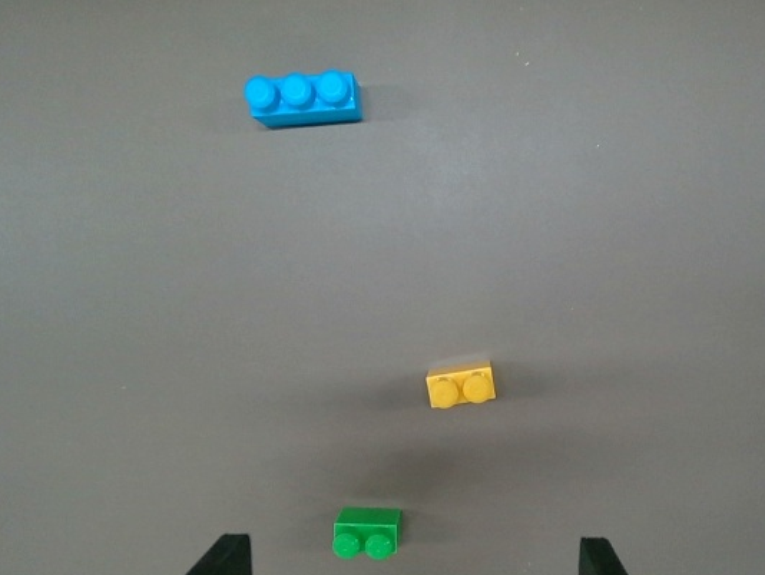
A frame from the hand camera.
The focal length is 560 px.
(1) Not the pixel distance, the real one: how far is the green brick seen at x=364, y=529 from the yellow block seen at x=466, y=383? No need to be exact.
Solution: That's roughly 181 millimeters.
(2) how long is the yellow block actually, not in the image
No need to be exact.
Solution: Roughly 59 millimeters at its longest.
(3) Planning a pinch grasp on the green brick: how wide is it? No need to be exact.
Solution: 65 millimeters, roughly.
